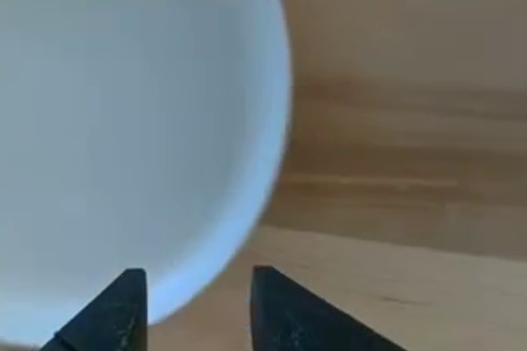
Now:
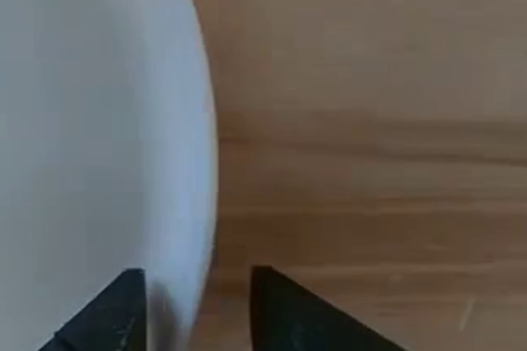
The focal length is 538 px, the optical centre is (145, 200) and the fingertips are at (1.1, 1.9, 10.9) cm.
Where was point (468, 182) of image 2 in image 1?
[460, 129]
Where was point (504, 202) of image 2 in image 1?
[487, 144]
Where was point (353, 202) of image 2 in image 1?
[375, 136]
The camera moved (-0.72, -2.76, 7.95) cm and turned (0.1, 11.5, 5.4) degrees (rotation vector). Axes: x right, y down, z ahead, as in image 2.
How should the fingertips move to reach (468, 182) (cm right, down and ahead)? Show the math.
Same point in image 1: (460, 129)
Lens distortion: small
Corrected for the turn = (460, 129) rotated by (-0.1, -11.5, -5.4) degrees = (322, 114)
Parallax in x = 322 - 468 = -146 px
Pixels from centre = 322 - 145 = 177 px
Depth = (focal length × move right - pixels from centre × move ahead) / parallax = (538 × (-0.72) - 177 × 7.95) / (-146) = (-387.36 - 1407.15) / (-146) = -1794.51 / (-146) = 12.3 cm
Right of the camera = (x - centre x) × depth / focal length = (468 - 145) × 12.3 / 538 = 7.4 cm
Down from the camera = (y - centre y) × depth / focal length = (182 - 200) × 12.3 / 538 = -0.4 cm
From the fingertips = (right, down, depth) - fingertips = (7.4, -0.4, 12.3) - (1.1, 1.9, 10.9) = (6.3, -2.3, 1.4) cm
Between the fingers? no
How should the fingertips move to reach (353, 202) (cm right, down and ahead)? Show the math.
Same point in image 1: (375, 136)
Lens distortion: small
Corrected for the turn = (375, 136) rotated by (-0.1, -11.5, -5.4) degrees = (250, 126)
Parallax in x = 250 - 353 = -103 px
Pixels from centre = 250 - 145 = 105 px
Depth = (focal length × move right - pixels from centre × move ahead) / parallax = (538 × (-0.72) - 105 × 7.95) / (-103) = (-387.36 - 834.75) / (-103) = -1222.11 / (-103) = 11.9 cm
Right of the camera = (x - centre x) × depth / focal length = (353 - 145) × 11.9 / 538 = 4.6 cm
Down from the camera = (y - centre y) × depth / focal length = (202 - 200) × 11.9 / 538 = 0.0 cm
From the fingertips = (right, down, depth) - fingertips = (4.6, 0.0, 11.9) - (1.1, 1.9, 10.9) = (3.5, -1.9, 1.0) cm
Between the fingers? maybe
